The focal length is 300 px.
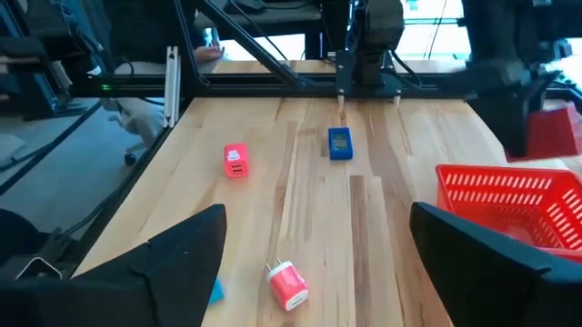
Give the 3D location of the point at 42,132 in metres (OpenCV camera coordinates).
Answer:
(-1.818, -0.221, 2.078)

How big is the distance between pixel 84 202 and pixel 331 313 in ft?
5.735

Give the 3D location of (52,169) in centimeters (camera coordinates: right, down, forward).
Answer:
(-149.1, 3.9, 177.5)

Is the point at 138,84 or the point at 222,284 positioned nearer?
the point at 222,284

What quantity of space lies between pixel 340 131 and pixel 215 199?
230mm

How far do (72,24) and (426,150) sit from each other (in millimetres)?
697

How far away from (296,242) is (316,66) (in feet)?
1.590

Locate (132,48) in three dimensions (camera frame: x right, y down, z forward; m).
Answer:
(-0.678, -0.474, 1.204)

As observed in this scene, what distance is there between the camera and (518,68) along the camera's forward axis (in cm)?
24.5

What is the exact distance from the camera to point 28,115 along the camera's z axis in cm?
228.4

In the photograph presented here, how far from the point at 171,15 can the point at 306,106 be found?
0.292 metres

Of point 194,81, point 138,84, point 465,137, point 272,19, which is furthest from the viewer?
point 272,19

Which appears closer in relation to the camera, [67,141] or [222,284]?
[222,284]

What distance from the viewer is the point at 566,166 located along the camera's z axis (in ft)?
1.398

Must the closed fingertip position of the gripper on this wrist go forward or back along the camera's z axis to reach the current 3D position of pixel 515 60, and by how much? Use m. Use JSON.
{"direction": "forward", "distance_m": 0.146}

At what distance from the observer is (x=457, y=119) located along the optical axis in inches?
20.63

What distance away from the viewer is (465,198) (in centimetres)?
37.3

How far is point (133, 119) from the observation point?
3.863ft

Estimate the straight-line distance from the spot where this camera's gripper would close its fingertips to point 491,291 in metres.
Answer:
0.055

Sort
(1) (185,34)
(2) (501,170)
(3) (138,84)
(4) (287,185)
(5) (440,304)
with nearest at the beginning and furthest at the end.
(5) (440,304), (2) (501,170), (4) (287,185), (1) (185,34), (3) (138,84)

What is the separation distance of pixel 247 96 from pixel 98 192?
4.758ft

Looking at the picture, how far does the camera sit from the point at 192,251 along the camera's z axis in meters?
0.077

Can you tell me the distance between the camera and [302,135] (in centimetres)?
51.1

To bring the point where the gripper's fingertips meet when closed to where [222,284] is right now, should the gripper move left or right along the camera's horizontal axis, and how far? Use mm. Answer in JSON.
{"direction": "left", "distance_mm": 91}

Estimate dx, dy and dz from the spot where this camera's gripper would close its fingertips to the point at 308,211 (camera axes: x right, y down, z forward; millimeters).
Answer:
(6, 45, 280)

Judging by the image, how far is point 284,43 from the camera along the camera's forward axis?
861 millimetres

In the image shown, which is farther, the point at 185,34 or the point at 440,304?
the point at 185,34
